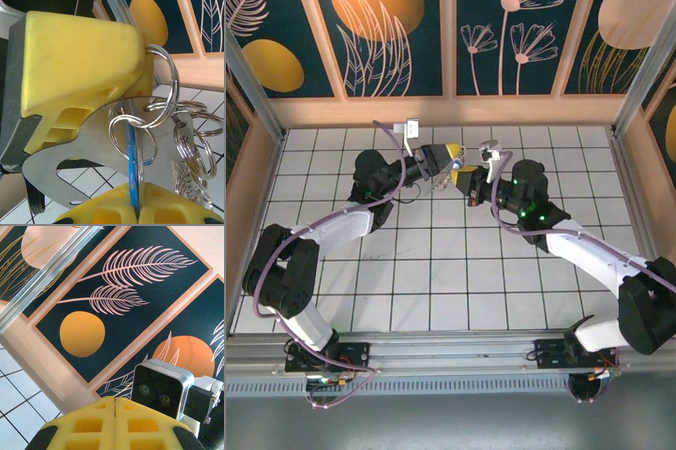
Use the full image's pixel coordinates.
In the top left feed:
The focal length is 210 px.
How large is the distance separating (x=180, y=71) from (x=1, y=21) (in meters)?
0.651

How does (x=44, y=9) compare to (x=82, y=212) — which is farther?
(x=44, y=9)

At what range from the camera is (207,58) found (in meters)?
0.572

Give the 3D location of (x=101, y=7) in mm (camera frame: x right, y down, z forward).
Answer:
(-34, -348, 707)

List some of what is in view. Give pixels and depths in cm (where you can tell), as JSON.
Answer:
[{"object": "key", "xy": [133, 167], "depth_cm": 7.4}, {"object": "keyring", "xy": [142, 133]}]

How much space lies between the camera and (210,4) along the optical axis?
1.536 ft

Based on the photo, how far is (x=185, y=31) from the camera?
0.579 meters

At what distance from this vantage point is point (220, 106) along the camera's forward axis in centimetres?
52.5

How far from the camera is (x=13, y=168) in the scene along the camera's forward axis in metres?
0.093

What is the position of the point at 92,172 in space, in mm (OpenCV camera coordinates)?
(-54, 169, 584)

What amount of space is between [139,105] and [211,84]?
62.9cm

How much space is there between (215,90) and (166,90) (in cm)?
18.3

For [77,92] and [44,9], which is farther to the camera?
[44,9]

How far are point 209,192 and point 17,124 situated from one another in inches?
15.26

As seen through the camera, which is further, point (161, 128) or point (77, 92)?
point (161, 128)

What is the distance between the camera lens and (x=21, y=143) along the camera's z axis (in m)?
0.074

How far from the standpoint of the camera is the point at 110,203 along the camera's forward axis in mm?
72

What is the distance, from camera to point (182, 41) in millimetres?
610
